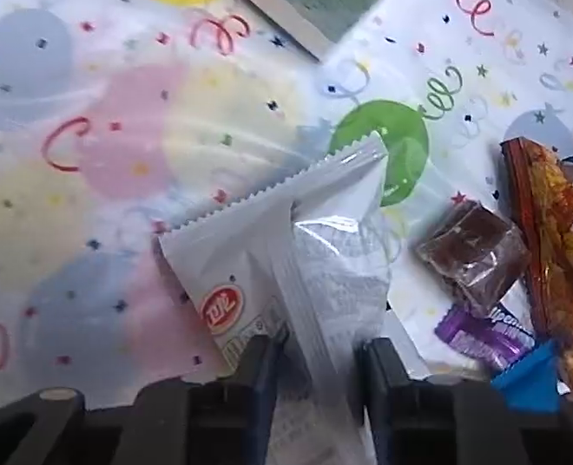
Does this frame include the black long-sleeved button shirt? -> No
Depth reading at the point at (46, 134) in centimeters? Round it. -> 20 centimeters
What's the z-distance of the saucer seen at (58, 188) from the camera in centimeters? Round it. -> No saucer in this image
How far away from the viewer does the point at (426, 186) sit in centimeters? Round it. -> 24 centimeters
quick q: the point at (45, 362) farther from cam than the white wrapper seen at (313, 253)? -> Yes
